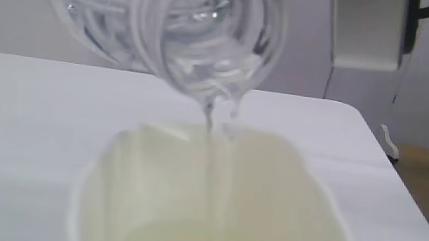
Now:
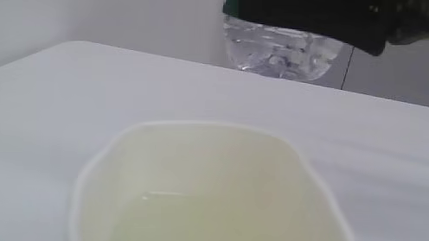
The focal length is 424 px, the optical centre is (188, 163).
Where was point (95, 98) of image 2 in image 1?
out of view
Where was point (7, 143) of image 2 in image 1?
out of view
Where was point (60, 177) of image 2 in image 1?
out of view
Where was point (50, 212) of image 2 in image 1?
out of view
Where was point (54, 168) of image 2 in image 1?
out of view
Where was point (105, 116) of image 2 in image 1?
out of view
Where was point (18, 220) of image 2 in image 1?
out of view
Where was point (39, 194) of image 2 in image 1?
out of view
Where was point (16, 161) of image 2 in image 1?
out of view
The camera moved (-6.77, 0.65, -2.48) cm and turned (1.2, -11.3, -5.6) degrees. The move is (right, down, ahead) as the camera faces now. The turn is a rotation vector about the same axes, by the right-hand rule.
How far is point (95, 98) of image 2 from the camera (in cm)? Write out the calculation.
Match in image 1: out of view, so can't triangulate
Estimated depth ≈ 45.3 cm
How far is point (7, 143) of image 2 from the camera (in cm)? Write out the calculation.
Match in image 1: out of view, so can't triangulate
Estimated depth ≈ 35.9 cm
